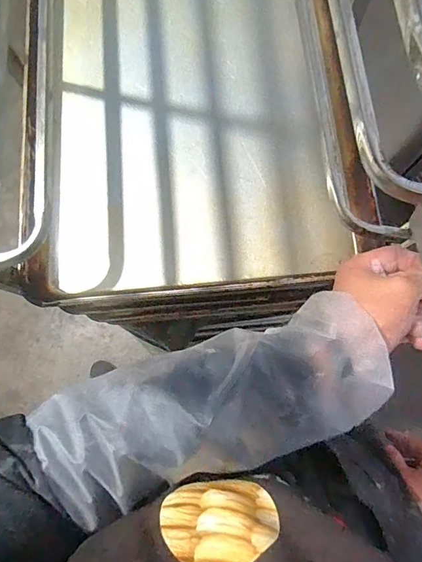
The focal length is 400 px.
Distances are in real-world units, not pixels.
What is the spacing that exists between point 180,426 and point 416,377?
149.0cm

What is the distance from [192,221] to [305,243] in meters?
0.139

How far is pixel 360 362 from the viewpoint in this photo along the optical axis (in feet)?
0.924

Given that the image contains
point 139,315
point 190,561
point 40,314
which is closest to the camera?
point 190,561

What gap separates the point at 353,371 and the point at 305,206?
0.252 meters

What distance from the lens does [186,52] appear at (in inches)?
20.93

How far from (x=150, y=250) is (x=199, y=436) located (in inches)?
10.39

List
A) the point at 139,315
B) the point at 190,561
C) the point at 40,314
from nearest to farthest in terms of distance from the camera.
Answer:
the point at 190,561 → the point at 139,315 → the point at 40,314

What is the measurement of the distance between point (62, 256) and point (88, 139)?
163mm

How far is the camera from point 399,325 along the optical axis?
0.929 ft

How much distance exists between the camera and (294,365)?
0.280 m

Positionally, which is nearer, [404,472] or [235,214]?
[235,214]

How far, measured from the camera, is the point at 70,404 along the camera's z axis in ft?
1.024

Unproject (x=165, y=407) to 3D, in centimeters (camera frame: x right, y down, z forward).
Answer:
(-3.2, 9.0, 29.1)

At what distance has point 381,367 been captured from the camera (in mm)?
282

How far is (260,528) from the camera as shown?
0.856 ft

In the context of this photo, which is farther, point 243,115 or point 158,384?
point 243,115

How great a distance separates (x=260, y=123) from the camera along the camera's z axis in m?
0.510

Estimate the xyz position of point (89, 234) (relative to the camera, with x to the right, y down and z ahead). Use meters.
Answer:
(-0.157, -0.061, 0.515)

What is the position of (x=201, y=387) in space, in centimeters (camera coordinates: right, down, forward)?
(-0.6, 7.7, 29.4)

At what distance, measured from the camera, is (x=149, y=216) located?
1.626 feet

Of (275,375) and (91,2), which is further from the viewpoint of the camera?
(91,2)

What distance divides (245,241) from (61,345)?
1.269 metres
